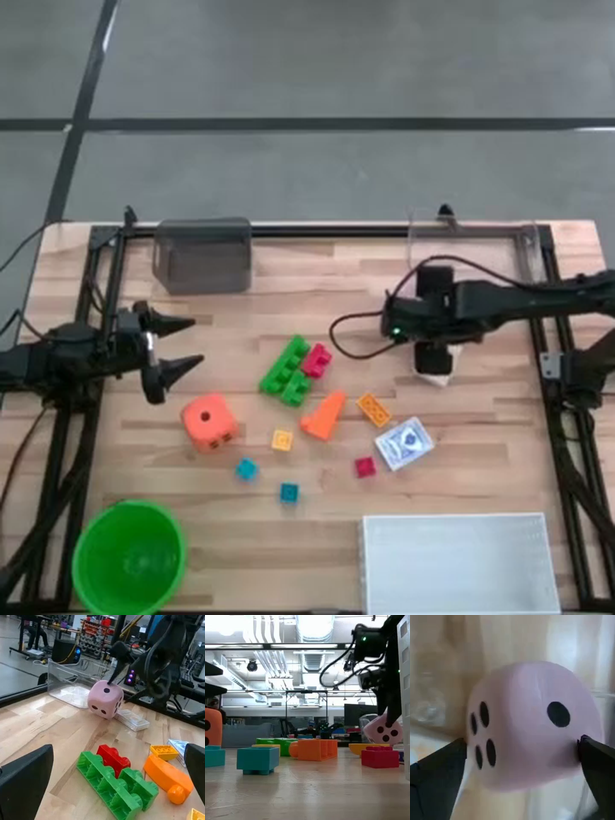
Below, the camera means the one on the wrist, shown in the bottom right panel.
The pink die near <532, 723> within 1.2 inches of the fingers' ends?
Yes
